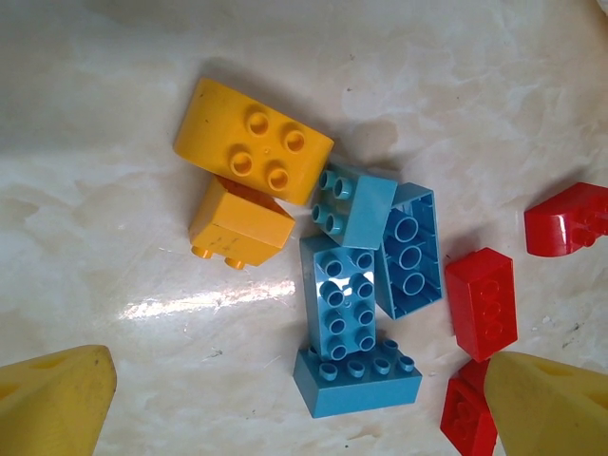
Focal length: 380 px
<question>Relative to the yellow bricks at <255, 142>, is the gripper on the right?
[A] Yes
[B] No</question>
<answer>A</answer>
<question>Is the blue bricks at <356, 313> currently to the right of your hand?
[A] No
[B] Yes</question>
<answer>B</answer>
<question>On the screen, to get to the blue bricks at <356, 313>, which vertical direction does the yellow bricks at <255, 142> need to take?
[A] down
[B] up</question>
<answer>A</answer>
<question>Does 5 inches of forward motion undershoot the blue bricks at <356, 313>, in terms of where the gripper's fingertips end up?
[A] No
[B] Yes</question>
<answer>A</answer>
